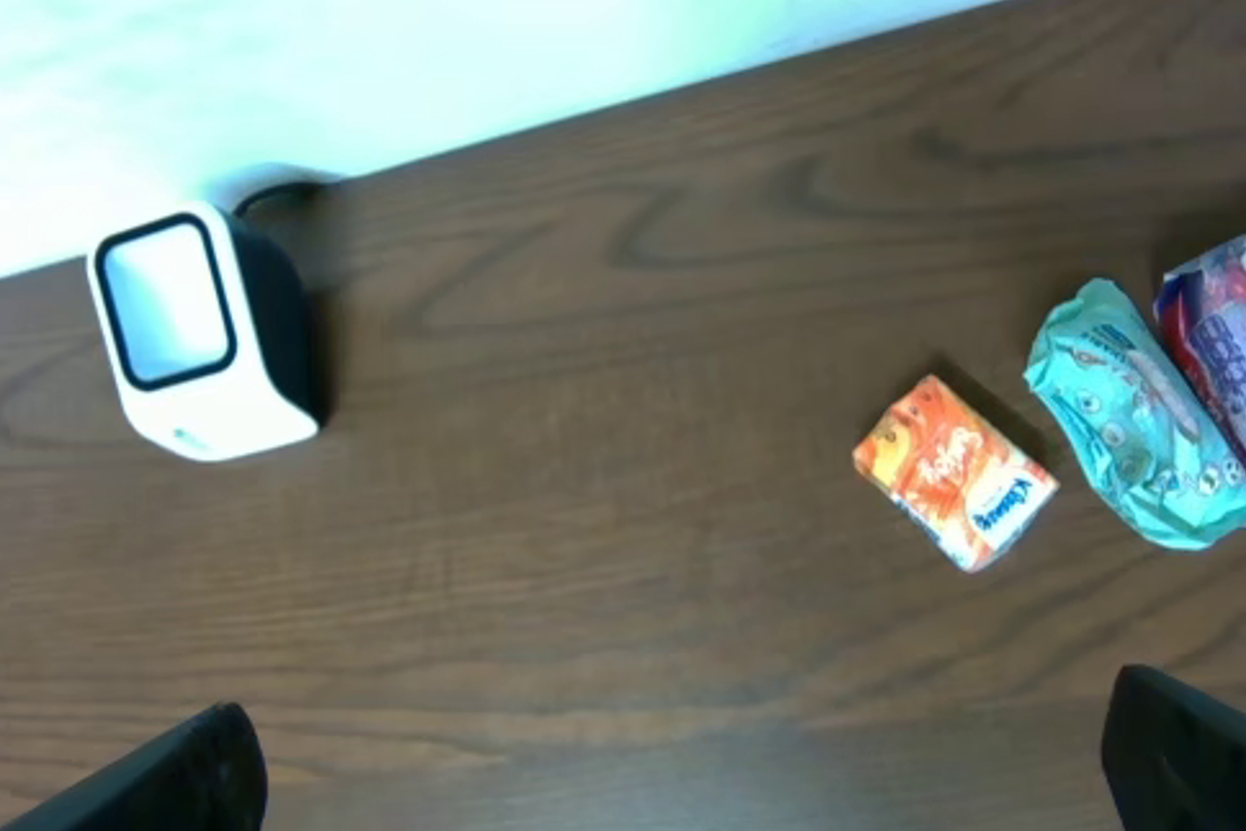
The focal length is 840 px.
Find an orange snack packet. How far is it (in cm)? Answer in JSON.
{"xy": [935, 456], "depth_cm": 36.3}
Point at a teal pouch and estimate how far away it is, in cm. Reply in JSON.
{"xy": [1170, 479], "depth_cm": 32.7}
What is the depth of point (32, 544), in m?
0.519
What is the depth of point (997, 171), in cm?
41.8
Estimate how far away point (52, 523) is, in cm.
51.8
